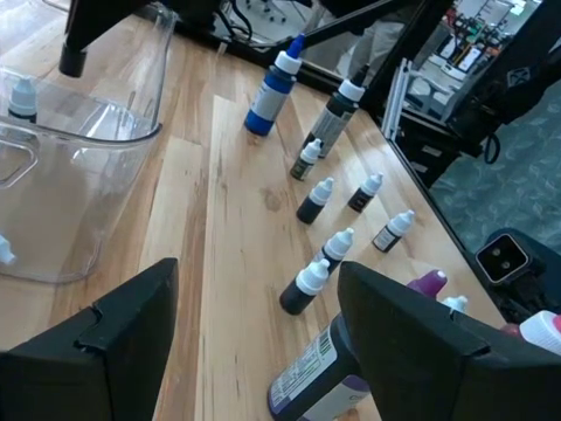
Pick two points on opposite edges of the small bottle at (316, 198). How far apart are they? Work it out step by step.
True size ≈ 5.0 cm
Opposite edges: (302, 220), (332, 177)
Apparent size = √((332 - 302)² + (220 - 177)²) = 52 px
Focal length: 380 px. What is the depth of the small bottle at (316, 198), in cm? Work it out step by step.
Distance = focal length × true size / apparent size = 380 × 5.0 / 52 = 36.5 cm
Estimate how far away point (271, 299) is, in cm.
27.0
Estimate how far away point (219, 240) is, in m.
0.295
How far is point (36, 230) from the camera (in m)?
0.188
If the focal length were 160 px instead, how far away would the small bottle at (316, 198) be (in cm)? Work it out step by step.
Distance = focal length × true size / apparent size = 160 × 5.0 / 52 = 15.4 cm
